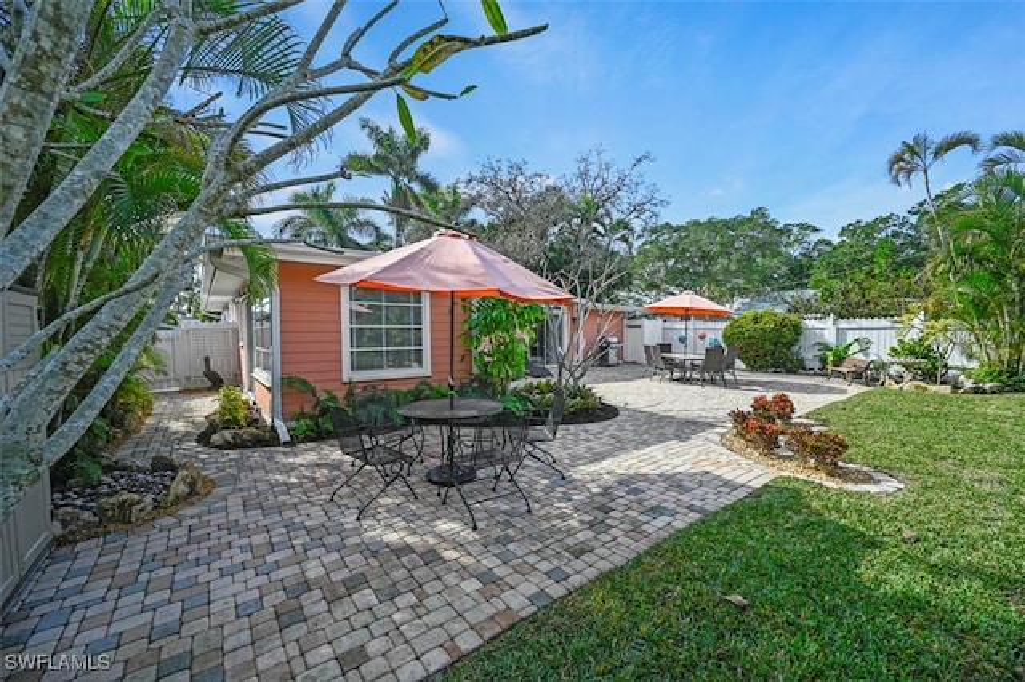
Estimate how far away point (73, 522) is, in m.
3.326
